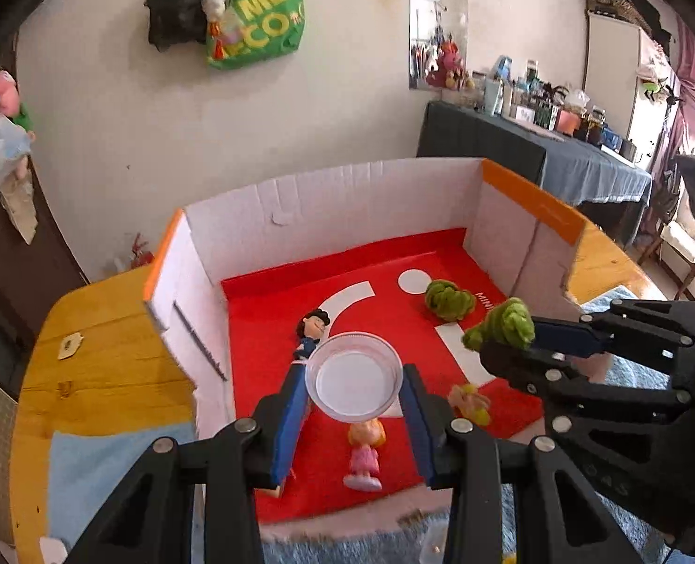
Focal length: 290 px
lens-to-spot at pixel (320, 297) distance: 0.260 meters.
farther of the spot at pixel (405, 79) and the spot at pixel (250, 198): The spot at pixel (405, 79).
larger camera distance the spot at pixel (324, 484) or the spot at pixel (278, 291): The spot at pixel (278, 291).
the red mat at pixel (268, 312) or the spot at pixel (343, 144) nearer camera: The red mat at pixel (268, 312).
